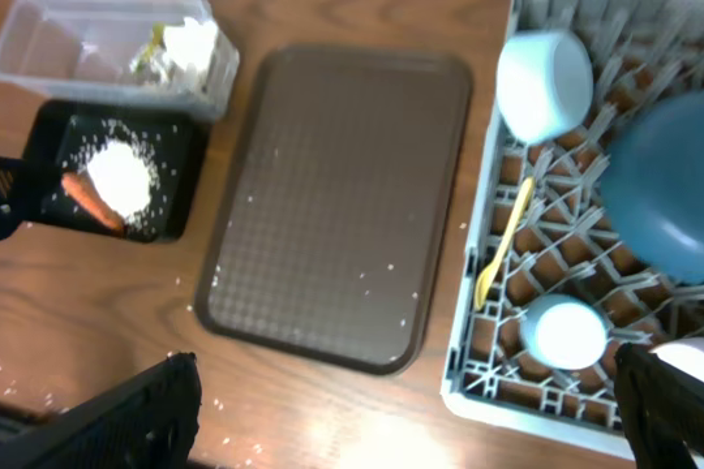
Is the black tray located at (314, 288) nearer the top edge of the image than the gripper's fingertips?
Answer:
Yes.
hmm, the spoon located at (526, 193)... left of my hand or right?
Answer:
The spoon located at (526, 193)? right.
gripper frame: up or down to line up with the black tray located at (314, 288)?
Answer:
Move the gripper down.
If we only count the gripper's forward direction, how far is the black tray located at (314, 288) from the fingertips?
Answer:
That'd be 37.7 cm.
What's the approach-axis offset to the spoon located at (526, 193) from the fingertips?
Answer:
About 37.4 cm.
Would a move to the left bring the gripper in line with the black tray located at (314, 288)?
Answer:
Yes.
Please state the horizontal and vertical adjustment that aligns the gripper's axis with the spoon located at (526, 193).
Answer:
Move the gripper 13.8 cm right and 8.4 cm down.
